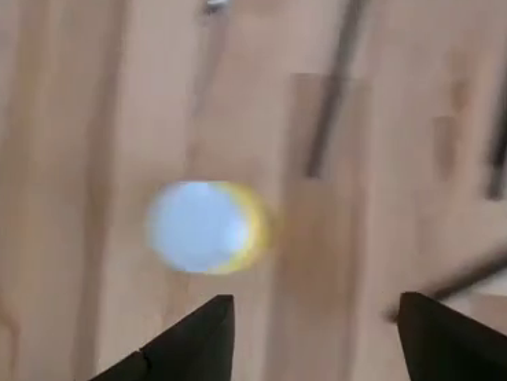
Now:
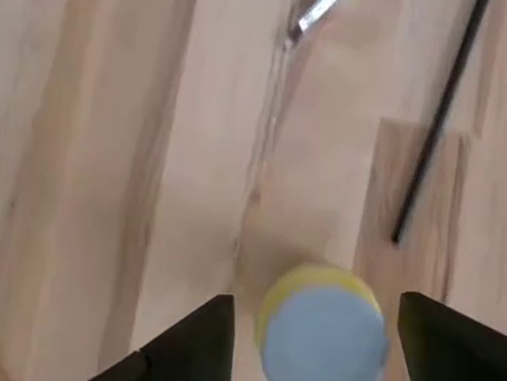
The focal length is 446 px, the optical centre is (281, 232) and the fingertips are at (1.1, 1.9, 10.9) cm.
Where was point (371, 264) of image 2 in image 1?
[294, 200]
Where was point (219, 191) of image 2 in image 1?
[163, 148]
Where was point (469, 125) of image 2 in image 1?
[367, 73]
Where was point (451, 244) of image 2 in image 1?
[361, 175]
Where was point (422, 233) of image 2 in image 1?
[335, 168]
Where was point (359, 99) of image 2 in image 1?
[271, 59]
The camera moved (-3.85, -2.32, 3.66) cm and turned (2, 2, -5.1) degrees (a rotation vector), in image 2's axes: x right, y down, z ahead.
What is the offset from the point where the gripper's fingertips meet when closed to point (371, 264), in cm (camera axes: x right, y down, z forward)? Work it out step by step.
Same point in image 1: (294, 200)
Lens distortion: small
Corrected for the turn = (294, 200) rotated by (-2, -2, 5.1) degrees = (281, 216)
Parallax in x = 281 - 371 = -90 px
Pixels from centre = 281 - 281 = 0 px
Depth = (focal length * move right - pixels from centre * move ahead) / parallax = (446 * (-3.85) - 0 * 3.66) / (-90) = (-1717.1 - 0) / (-90) = -1717.1 / (-90) = 19.1 cm
Right of the camera = (x - centre x) * depth / focal length = (371 - 281) * 19.1 / 446 = 3.9 cm
Down from the camera = (y - centre y) * depth / focal length = (264 - 232) * 19.1 / 446 = 1.4 cm
From the fingertips = (right, down, depth) - fingertips = (3.9, 1.4, 19.1) - (1.1, 1.9, 10.9) = (2.8, -0.5, 8.2) cm
Between the fingers? no
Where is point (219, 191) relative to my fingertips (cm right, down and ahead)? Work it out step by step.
Same point in image 1: (163, 148)
Lens distortion: small
Corrected for the turn = (163, 148) rotated by (-2, -2, 5.1) degrees = (154, 152)
Parallax in x = 154 - 219 = -65 px
Pixels from centre = 154 - 281 = -127 px
Depth = (focal length * move right - pixels from centre * move ahead) / parallax = (446 * (-3.85) - (-127) * 3.66) / (-65) = (-1717.1 - (-464.82)) / (-65) = -1252.28 / (-65) = 19.3 cm
Right of the camera = (x - centre x) * depth / focal length = (219 - 281) * 19.3 / 446 = -2.7 cm
Down from the camera = (y - centre y) * depth / focal length = (191 - 232) * 19.3 / 446 = -1.8 cm
From the fingertips = (right, down, depth) - fingertips = (-2.7, -1.8, 19.3) - (1.1, 1.9, 10.9) = (-3.8, -3.7, 8.4) cm
Between the fingers? no
